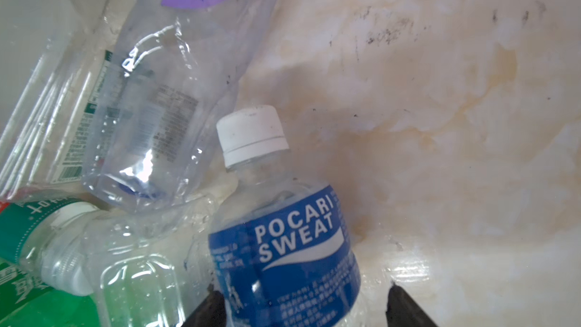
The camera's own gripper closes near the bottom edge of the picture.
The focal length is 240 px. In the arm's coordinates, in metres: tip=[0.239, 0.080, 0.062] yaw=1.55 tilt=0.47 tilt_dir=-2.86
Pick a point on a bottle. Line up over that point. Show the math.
Bottle: at (278, 237)
Where the gripper would land: (308, 303)
Error right in the image ≈ -0.012 m
Error up in the image ≈ 0.025 m
Image right, in the arm's axes = (cos(yaw), sin(yaw)) = (cos(1.55), sin(1.55)) = (0.021, 1.000)
Image up, in the arm's axes = (-sin(yaw), cos(yaw)) = (-1.000, 0.021)
Move = error right × image right + error up × image up = -0.012 × (0.021, 1.000) + 0.025 × (-1.000, 0.021) = (-0.025, -0.011) m
New position = tip + move = (0.239, 0.080) + (-0.025, -0.011) = (0.214, 0.069) m
Distance to move = √((-0.025)² + (-0.011)²) = 0.027 m
Lined up before moving (within 0.02 m)? 0.027 ≥ 0.02, so no
